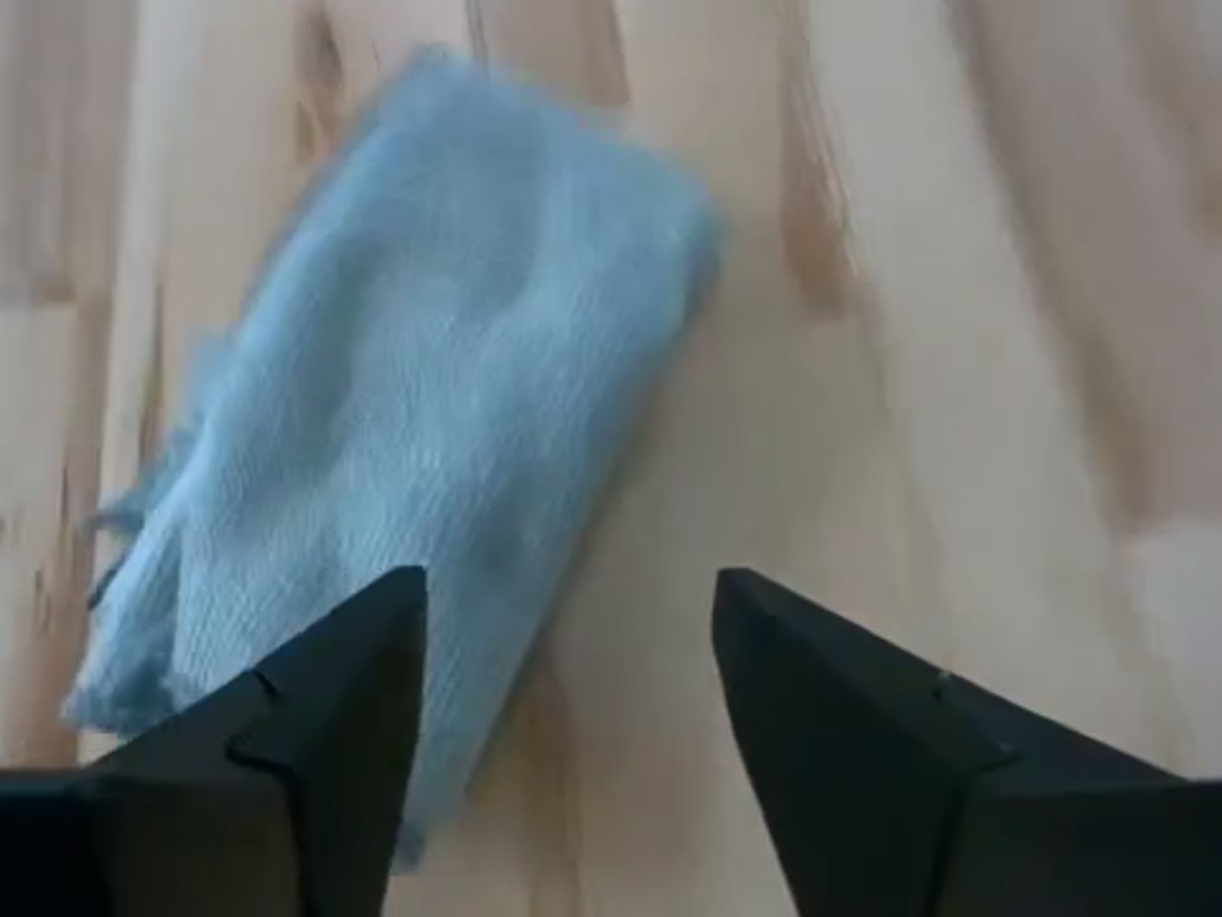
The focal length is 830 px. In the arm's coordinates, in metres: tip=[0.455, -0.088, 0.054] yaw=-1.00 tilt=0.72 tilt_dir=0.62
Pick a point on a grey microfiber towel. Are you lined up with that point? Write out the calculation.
Grey microfiber towel: pixel (434, 368)
Going straight down, the gripper lands at: (573, 670)
Gap right in the image: about -0.029 m
Gap up in the image: about 0.062 m
Image right, in the arm's axes = (cos(yaw), sin(yaw)) = (cos(-1.00), sin(-1.00)) = (0.540, -0.841)
Image up, in the arm's axes = (-sin(yaw), cos(yaw)) = (0.841, 0.540)
Move = gap right * image right + gap up * image up = -0.029 * (0.540, -0.841) + 0.062 * (0.841, 0.540) = (0.036, 0.058) m
Target = tip + move = (0.455, -0.088) + (0.036, 0.058) = (0.491, -0.030) m
Length of the move = sqrt(0.036^2 + 0.058^2) = 0.068 m
Lined up (within 0.02 m)? 0.068 >= 0.02, so no
